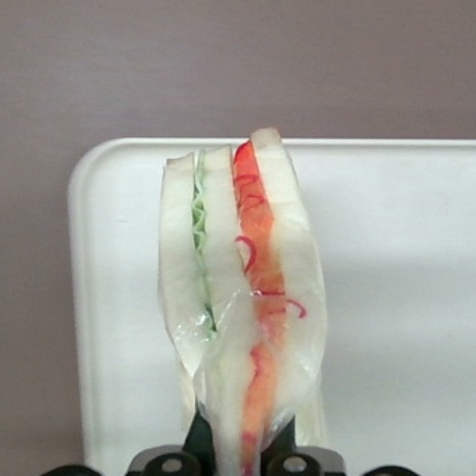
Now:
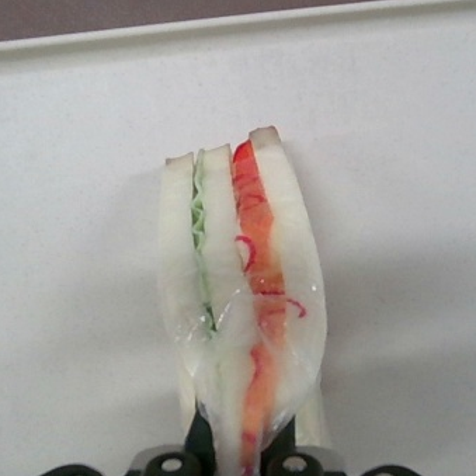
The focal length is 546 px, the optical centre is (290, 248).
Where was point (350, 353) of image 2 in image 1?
[427, 371]
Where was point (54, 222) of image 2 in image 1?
hidden
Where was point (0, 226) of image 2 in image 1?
hidden
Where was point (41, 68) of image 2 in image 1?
hidden
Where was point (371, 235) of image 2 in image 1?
[454, 292]
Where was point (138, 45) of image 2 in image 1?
[321, 147]
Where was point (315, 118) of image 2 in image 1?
[429, 209]
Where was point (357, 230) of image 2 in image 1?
[445, 288]
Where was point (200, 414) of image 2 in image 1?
on the gripper
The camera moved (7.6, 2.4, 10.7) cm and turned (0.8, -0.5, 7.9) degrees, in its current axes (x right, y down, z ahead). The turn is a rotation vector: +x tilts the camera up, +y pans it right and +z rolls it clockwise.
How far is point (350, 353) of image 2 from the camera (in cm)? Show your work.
Same point in image 1: (427, 371)
Lens distortion: small
Without the rotation = (427, 371) rotated by (-0.8, 0.5, -7.9) degrees = (449, 359)
Disparity in x = 449 - 350 = 99 px
Pixels from centre = 449 - 290 = 159 px
Depth = (focal length × move right - pixels from centre × move ahead) / disparity = (546 × 7.6 - 159 × 10.7) / 99 = (4149.6 - 1701.3) / 99 = 2448.3 / 99 = 24.7 cm
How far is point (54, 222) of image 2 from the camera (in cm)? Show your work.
Same point in image 1: hidden, so can't triangulate
Depth ≈ 22.6 cm
